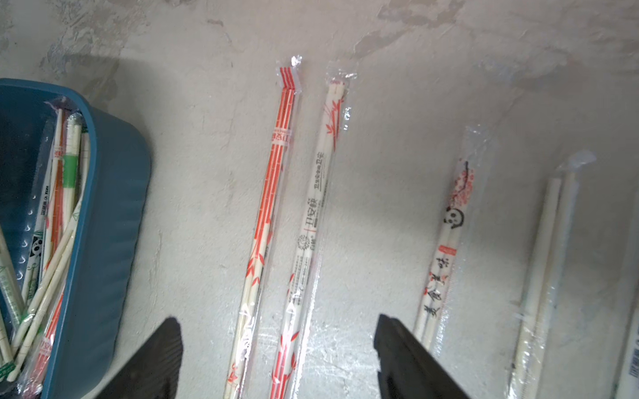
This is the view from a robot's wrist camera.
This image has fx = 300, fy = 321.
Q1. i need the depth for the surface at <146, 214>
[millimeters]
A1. roughly 244 mm

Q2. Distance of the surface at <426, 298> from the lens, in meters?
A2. roughly 0.197 m

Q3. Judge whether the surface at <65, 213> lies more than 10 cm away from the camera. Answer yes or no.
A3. yes

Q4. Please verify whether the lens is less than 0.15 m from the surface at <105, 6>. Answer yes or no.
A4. no

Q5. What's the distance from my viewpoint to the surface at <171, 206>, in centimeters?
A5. roughly 23.9 cm

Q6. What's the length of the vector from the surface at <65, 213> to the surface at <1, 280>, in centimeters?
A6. roughly 6.2 cm

